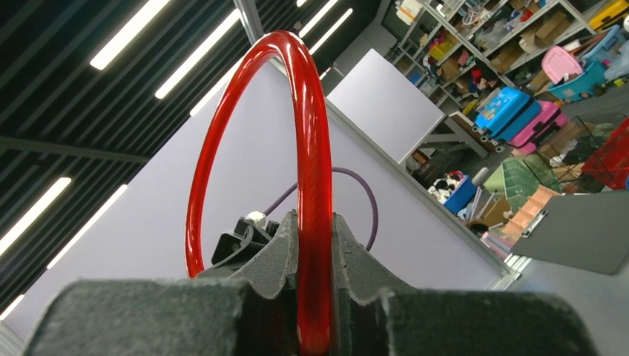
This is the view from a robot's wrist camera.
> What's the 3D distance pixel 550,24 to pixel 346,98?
248 cm
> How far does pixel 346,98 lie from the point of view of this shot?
374 cm
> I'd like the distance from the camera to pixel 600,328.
57 cm
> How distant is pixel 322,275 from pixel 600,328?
71 cm
